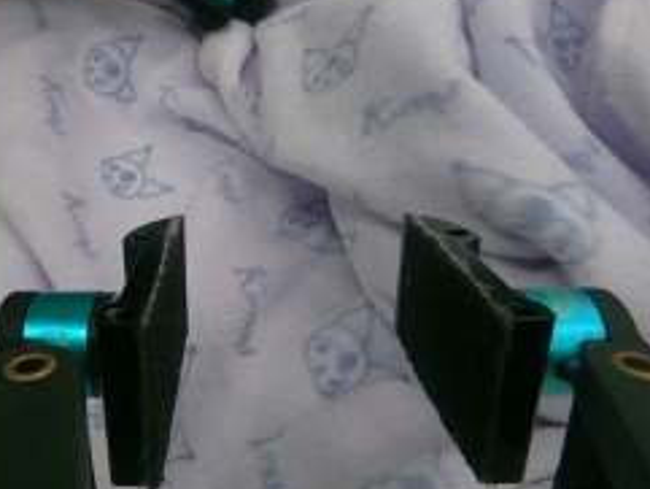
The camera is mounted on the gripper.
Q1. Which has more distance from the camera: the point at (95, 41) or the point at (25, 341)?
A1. the point at (95, 41)

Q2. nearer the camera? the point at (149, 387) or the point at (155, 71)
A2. the point at (149, 387)

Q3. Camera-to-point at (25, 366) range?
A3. 2.6 inches

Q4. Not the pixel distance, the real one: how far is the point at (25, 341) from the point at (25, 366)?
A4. 0.3 inches

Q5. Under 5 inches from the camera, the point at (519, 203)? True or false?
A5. false

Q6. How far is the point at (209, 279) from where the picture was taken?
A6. 7.1 inches

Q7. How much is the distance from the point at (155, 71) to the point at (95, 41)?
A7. 1.0 inches

